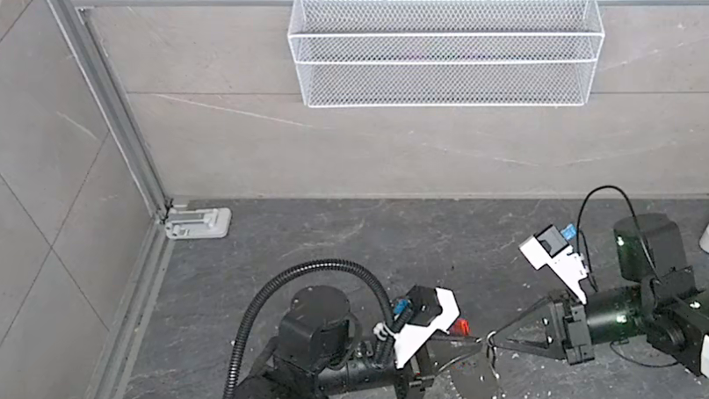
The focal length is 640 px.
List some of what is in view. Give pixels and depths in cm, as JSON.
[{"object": "white wire mesh basket", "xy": [549, 58], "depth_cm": 89.9}]
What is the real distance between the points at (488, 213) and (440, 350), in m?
0.578
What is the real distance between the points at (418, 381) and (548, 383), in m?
0.395
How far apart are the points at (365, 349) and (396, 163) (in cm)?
61.8
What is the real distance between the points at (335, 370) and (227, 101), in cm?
65.1
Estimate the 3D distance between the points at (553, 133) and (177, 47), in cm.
65.0
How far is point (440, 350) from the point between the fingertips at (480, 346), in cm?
6.4
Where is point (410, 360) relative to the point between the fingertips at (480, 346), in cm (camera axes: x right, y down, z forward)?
-7.6, 0.4, -7.0
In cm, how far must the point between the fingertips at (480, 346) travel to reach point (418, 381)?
10.4
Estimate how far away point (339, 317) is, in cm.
60.1
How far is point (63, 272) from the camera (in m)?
0.973
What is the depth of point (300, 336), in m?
0.585
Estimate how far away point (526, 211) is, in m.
1.229
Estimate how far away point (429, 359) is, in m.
0.667
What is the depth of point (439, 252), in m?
1.157
